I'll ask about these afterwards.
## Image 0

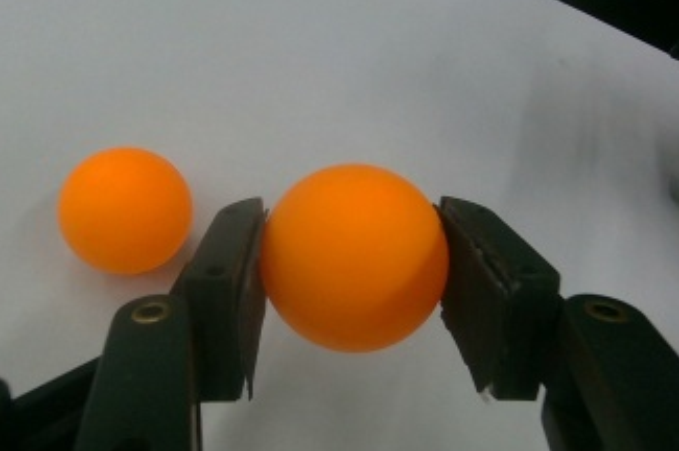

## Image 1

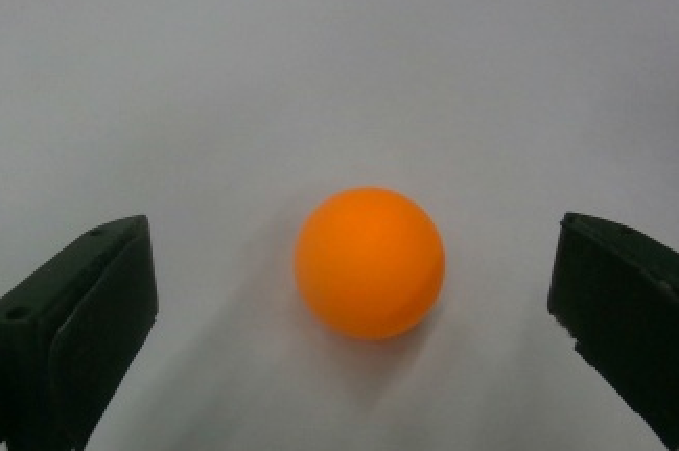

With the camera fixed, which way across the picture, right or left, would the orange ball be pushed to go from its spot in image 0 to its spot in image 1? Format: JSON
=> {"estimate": "right"}
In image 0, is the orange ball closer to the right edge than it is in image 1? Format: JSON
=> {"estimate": "no"}
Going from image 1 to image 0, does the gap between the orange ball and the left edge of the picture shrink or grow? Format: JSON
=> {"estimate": "shrink"}
